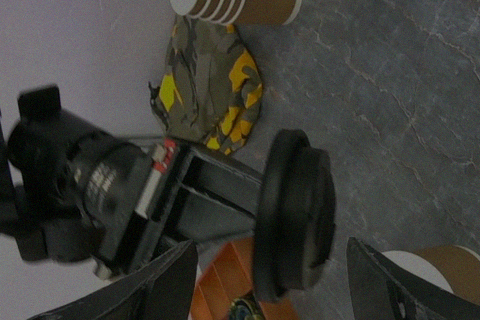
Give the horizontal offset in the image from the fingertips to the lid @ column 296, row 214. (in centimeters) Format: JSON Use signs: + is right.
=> {"right_cm": 1.0}
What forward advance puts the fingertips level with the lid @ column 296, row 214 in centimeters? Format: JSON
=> {"estimate_cm": 1.1}
